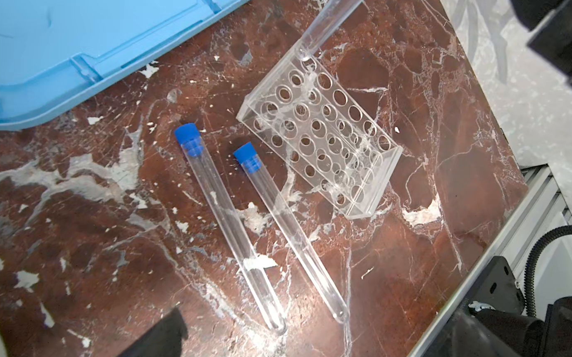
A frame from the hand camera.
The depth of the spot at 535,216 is 0.378 m.
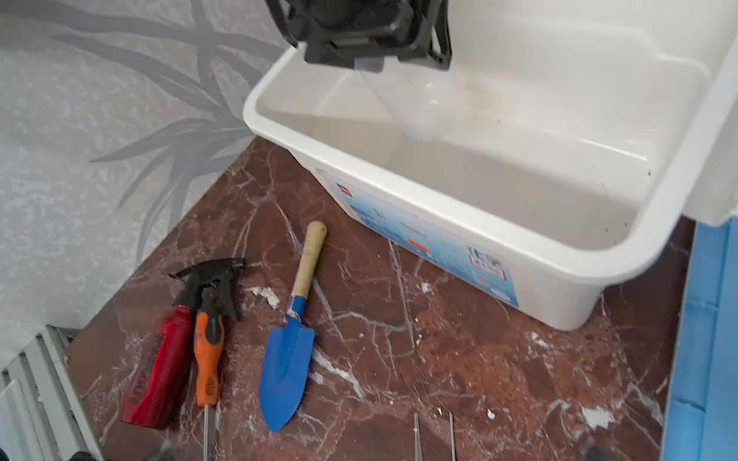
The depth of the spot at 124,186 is 0.583 m.
